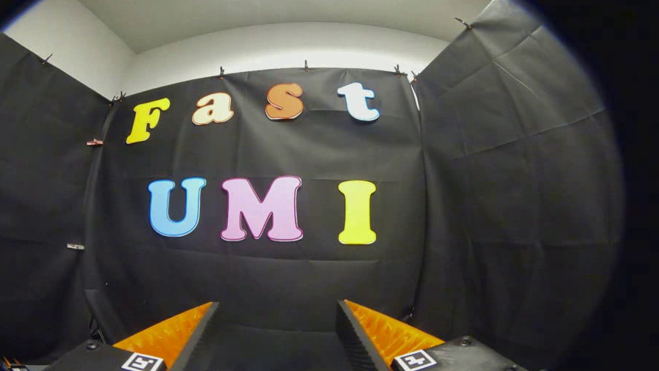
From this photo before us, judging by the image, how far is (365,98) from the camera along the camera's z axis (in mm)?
1182

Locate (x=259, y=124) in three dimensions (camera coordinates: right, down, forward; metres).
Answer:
(-0.322, -0.345, 1.090)

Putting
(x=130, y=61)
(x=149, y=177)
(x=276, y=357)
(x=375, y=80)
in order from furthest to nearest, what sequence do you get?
(x=130, y=61) → (x=375, y=80) → (x=149, y=177) → (x=276, y=357)

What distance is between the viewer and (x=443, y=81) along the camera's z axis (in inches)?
38.57

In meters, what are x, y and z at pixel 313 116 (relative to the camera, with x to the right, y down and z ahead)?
(-0.066, -0.385, 1.119)

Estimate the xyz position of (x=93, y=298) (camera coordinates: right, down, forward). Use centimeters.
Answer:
(-129.6, 70.9, 69.4)

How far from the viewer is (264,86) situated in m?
1.192

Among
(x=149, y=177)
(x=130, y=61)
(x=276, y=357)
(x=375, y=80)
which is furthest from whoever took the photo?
(x=130, y=61)

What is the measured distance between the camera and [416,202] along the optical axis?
0.997m

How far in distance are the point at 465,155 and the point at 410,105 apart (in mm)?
485

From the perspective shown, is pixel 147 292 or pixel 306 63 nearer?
pixel 147 292

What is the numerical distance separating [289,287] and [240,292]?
207mm

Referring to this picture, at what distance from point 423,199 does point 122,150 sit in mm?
1647

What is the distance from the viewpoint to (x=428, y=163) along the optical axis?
3.457 feet

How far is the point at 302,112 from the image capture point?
3.697ft

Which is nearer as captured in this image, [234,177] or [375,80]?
[234,177]

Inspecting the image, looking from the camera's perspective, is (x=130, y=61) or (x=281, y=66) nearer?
(x=281, y=66)

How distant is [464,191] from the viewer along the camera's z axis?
84.8cm

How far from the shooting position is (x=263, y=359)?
74.0cm

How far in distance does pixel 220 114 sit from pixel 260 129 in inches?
10.51

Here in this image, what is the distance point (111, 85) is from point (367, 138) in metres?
2.777

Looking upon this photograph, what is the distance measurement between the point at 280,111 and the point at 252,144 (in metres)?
0.249

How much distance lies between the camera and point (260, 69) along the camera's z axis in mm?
1291
